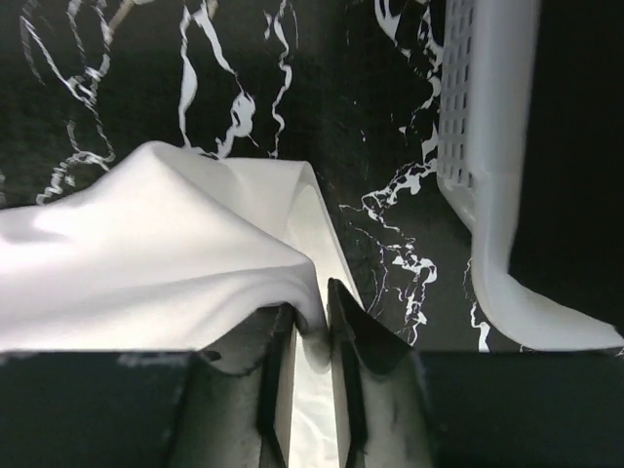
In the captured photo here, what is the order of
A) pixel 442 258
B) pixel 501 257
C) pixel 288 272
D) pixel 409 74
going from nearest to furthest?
pixel 501 257 < pixel 288 272 < pixel 409 74 < pixel 442 258

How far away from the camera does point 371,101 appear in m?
0.200

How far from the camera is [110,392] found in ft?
0.106

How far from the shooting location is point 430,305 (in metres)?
0.239

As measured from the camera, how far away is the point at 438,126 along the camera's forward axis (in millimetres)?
211

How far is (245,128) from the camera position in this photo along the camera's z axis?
0.191 meters

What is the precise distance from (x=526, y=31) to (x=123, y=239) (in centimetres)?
17.1

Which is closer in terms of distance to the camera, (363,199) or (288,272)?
(288,272)

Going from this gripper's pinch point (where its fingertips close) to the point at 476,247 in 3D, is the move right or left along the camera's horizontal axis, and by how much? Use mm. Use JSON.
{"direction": "right", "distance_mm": 50}

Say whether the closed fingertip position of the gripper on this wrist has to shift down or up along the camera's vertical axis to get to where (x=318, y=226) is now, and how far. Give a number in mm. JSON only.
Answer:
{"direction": "up", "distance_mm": 26}

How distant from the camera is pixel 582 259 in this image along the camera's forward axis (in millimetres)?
105

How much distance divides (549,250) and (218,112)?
0.504 feet

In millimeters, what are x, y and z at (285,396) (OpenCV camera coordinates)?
(-7, 36, 87)

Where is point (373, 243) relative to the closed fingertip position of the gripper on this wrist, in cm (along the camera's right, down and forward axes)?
(3.5, -1.6, 7.1)

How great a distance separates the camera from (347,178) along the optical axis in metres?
0.208

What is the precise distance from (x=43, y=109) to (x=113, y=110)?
1.18 inches

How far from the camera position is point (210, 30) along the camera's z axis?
6.98 inches

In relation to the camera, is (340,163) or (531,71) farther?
(340,163)

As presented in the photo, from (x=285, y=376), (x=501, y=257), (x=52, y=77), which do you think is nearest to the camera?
(x=285, y=376)

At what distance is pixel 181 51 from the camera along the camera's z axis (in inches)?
6.98

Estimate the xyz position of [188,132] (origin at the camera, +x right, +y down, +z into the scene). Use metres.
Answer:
(-0.062, -0.052, 0.187)

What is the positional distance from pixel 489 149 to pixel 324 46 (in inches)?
4.63

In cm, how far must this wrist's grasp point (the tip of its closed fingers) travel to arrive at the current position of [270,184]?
6.7

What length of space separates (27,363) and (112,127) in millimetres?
174

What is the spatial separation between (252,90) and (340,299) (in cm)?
12.2

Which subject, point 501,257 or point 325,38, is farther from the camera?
point 325,38

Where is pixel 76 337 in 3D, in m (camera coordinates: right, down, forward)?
(-0.109, 0.045, 0.172)
